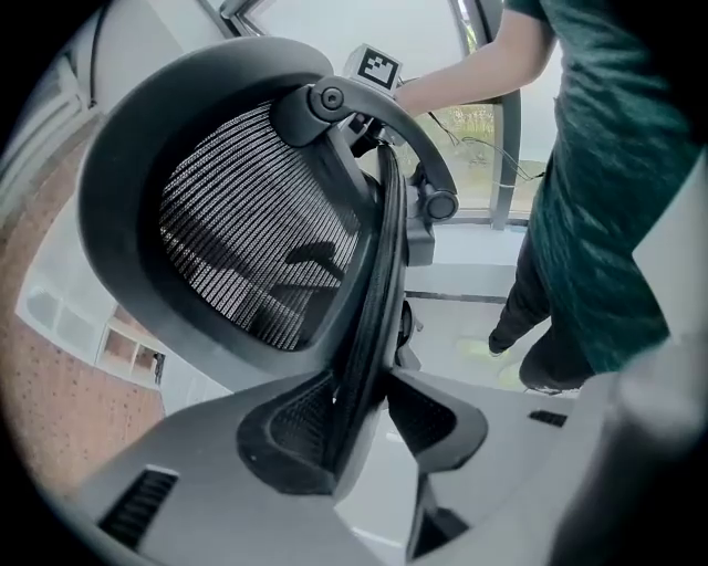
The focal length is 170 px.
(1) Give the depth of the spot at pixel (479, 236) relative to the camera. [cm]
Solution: 72.9
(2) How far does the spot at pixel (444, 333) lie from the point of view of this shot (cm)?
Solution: 91.4
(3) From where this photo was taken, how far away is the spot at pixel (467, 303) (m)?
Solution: 0.934
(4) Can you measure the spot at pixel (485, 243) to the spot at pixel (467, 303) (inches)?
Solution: 15.9
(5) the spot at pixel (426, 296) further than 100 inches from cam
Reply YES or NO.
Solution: NO
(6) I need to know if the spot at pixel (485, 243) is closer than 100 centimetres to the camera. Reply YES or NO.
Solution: YES
